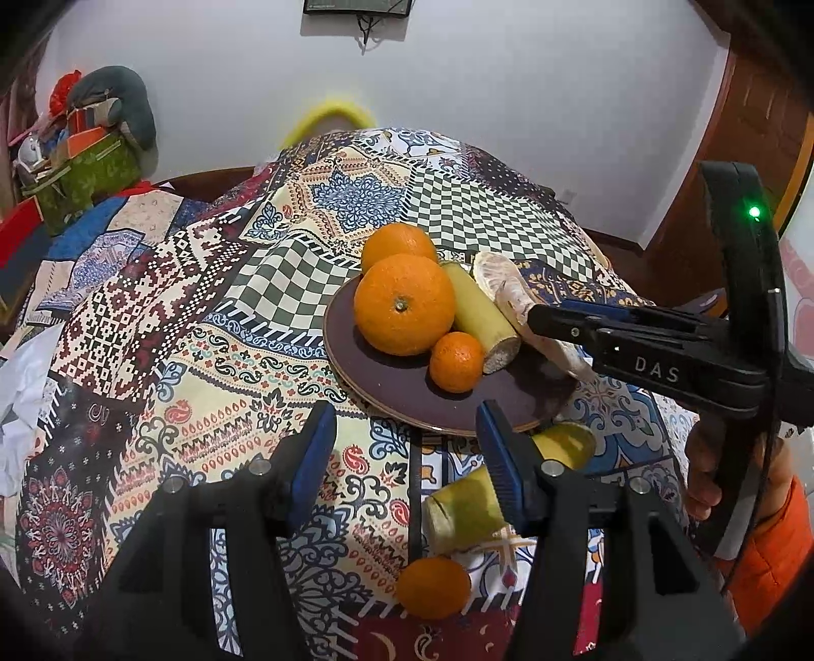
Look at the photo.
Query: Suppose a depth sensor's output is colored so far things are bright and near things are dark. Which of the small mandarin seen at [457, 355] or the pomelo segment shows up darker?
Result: the small mandarin
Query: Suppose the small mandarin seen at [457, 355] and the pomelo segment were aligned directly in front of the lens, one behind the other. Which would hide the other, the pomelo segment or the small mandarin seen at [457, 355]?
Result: the small mandarin
